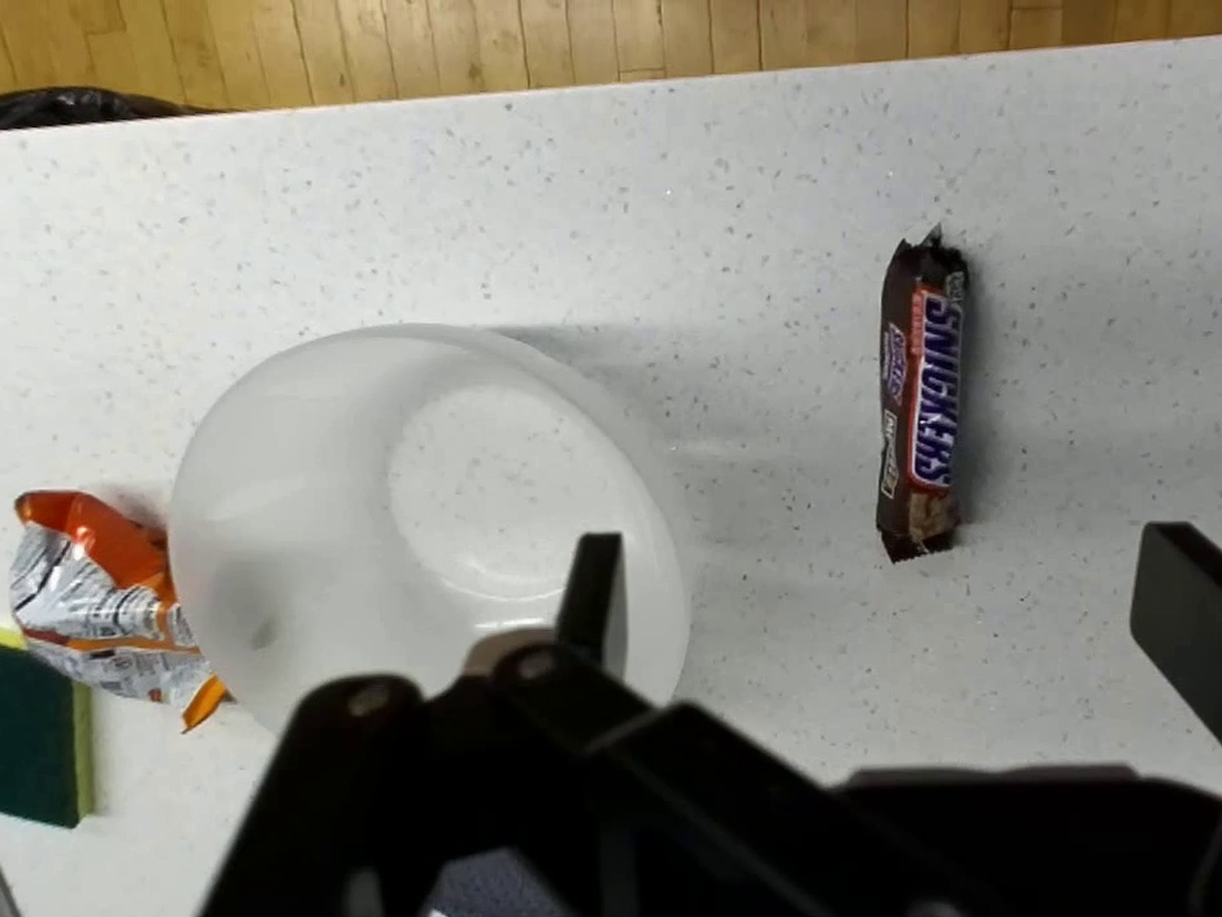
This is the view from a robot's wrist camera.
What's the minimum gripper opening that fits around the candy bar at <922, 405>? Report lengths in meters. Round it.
0.03 m

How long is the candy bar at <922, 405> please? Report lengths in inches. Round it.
5 in

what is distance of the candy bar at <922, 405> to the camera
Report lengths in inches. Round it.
14 in

